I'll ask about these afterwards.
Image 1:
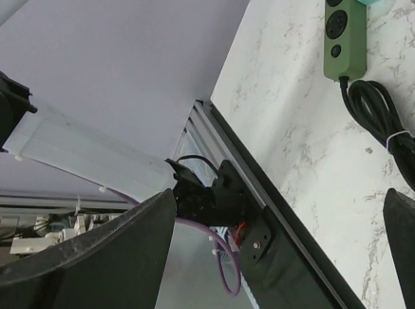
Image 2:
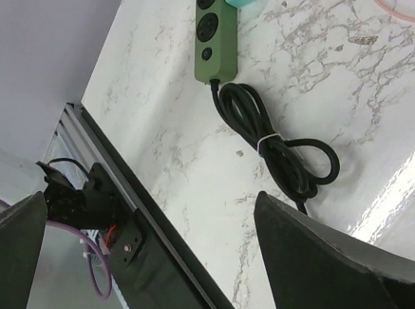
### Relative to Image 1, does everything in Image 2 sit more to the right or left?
left

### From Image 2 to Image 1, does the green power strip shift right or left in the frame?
right

